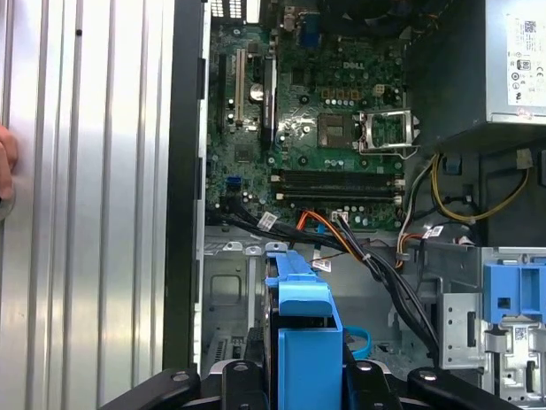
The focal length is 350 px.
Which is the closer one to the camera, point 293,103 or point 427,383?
point 427,383

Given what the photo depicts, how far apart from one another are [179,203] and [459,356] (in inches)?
9.92

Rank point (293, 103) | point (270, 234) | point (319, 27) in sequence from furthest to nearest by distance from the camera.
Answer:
point (293, 103) > point (319, 27) > point (270, 234)

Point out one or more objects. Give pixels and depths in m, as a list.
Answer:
- blue carrier bracket (303, 331): 0.114 m

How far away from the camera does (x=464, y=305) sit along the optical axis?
280 millimetres

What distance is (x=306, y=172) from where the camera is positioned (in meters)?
0.416

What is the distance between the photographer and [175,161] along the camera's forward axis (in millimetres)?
256

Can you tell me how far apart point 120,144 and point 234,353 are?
279 millimetres

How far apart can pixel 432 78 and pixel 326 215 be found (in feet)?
0.625

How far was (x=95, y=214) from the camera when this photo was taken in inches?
16.50

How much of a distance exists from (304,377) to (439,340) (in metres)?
0.221

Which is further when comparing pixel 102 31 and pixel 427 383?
pixel 102 31

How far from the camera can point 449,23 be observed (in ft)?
1.157

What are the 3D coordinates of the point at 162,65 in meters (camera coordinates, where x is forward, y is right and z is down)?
(0.436, -0.137, -0.174)

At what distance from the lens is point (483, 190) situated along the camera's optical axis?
17.48 inches

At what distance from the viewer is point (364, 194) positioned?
0.417m

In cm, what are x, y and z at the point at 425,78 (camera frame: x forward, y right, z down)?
(40.0, 17.4, -14.5)

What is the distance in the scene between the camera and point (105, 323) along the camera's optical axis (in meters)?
0.413
